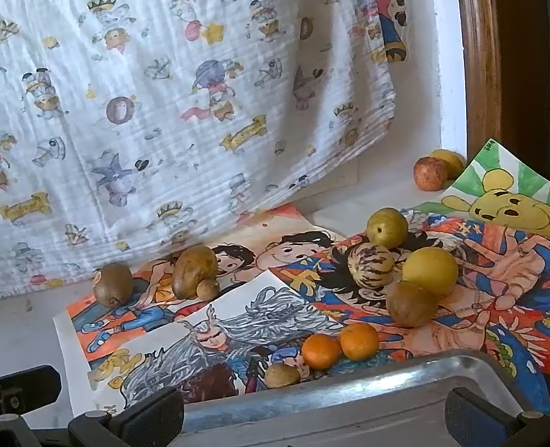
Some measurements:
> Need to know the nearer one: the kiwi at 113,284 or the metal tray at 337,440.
the metal tray
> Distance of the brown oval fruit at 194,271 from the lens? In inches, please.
approximately 19.1 in
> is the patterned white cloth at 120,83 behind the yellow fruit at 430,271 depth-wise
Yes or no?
yes
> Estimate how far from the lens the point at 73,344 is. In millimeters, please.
approximately 445 mm
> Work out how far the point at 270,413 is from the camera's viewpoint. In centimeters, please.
approximately 29.6 cm
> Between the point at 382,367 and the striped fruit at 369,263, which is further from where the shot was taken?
the striped fruit at 369,263
